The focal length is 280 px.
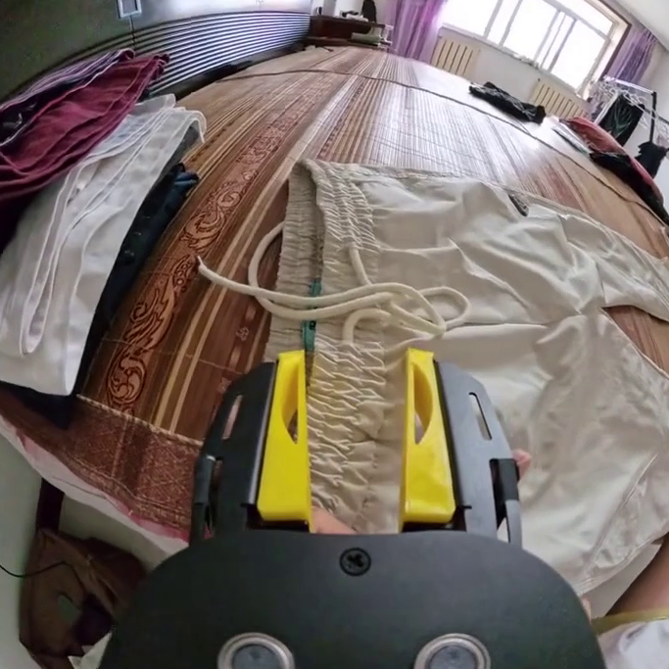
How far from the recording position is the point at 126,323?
25.1 centimetres

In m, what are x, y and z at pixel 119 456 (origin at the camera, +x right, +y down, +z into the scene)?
(-0.195, 0.105, 0.191)

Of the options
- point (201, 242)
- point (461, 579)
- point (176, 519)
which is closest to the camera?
point (461, 579)

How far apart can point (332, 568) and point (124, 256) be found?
12.73 inches

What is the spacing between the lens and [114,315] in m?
0.25

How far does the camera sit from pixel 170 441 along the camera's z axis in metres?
0.20

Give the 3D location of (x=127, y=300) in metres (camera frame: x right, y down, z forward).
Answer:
(-0.233, -0.042, 0.265)

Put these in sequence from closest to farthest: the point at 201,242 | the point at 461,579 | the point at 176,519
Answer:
1. the point at 461,579
2. the point at 176,519
3. the point at 201,242

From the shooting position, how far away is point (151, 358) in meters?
0.24

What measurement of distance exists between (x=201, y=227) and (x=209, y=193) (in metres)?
0.08

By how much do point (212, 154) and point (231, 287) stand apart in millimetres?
328

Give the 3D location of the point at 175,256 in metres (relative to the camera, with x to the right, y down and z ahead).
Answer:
(-0.189, -0.095, 0.296)

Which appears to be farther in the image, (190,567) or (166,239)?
(166,239)

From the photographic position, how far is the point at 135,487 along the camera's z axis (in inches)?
7.00

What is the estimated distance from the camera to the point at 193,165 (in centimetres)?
39.5

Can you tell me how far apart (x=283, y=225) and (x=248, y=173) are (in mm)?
154

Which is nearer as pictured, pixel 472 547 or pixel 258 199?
pixel 472 547

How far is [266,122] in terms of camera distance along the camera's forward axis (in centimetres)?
48.5

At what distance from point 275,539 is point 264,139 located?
582 mm

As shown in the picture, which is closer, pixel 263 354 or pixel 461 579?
pixel 461 579

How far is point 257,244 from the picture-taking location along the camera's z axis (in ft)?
1.01

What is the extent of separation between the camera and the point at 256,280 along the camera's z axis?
282mm

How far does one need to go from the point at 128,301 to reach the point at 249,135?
39.7 centimetres
